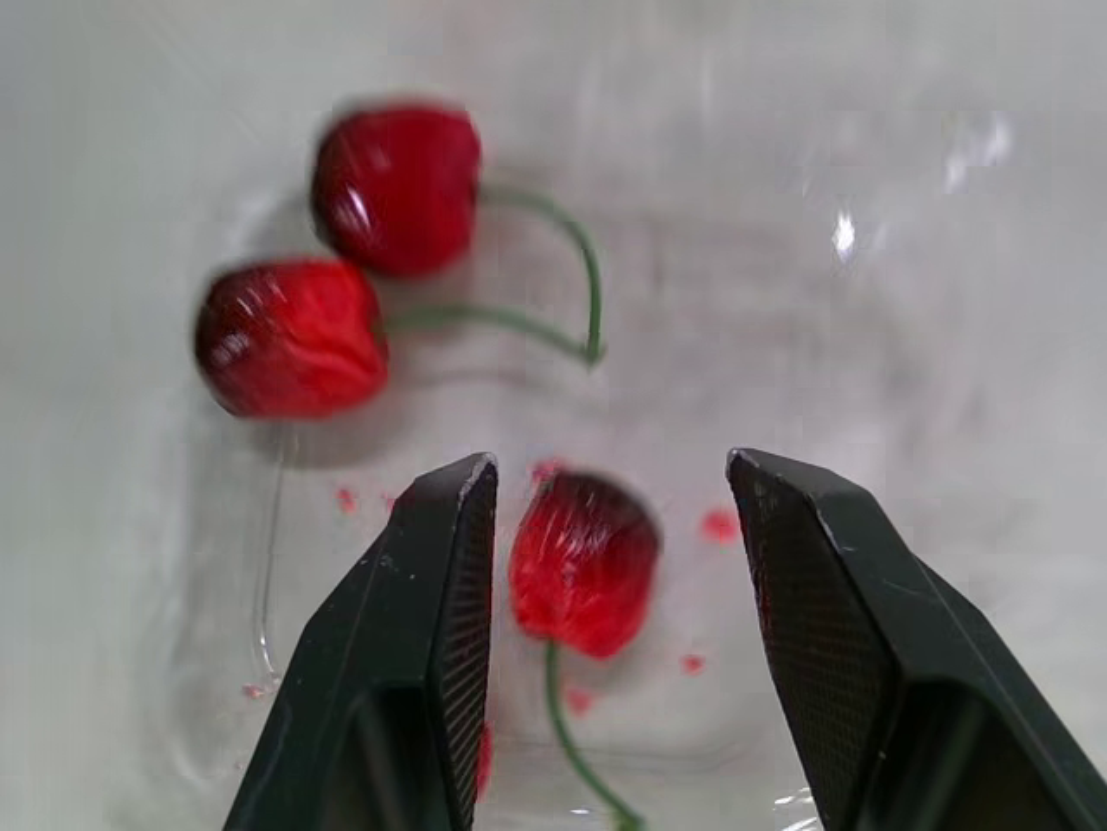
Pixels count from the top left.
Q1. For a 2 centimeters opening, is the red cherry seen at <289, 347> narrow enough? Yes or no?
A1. No.

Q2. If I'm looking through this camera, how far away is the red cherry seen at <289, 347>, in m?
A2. 0.117 meters.

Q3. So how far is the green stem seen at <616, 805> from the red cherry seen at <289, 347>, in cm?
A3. 10.0 centimeters.

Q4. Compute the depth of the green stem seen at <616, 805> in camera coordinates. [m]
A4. 0.123 meters.

